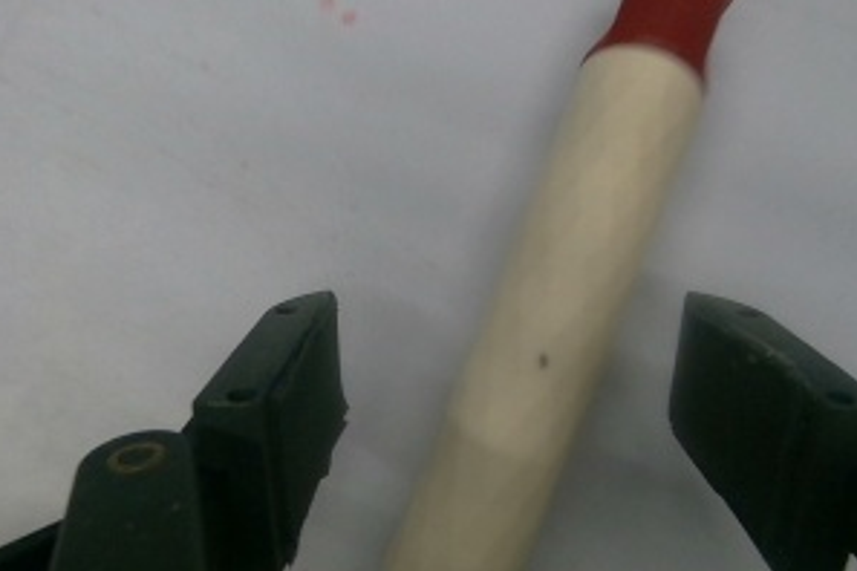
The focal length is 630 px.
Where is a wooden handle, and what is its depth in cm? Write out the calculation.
Pixel: (460, 549)
Edges: (477, 344), (589, 390)
Size in pixels = √((589 − 477)² + (390 − 344)²) = 121 px
True size ≈ 2.0 cm
Distance from the camera = focal length × true size ÷ size in pixels = 630 × 2.0 ÷ 121 = 10.4 cm
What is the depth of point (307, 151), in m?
0.129
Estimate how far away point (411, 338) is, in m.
0.120
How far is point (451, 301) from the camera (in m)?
0.122
